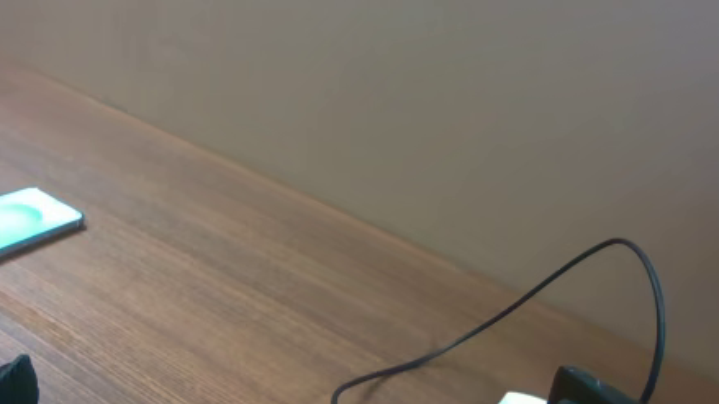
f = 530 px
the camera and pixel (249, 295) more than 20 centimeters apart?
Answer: yes
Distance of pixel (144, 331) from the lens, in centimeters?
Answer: 35.6 centimeters
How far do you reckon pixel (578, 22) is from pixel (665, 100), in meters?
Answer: 0.111 meters
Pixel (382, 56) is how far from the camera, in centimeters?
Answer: 59.8 centimeters
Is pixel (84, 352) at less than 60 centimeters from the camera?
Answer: yes
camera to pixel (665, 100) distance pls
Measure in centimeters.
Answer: 54.3 centimeters
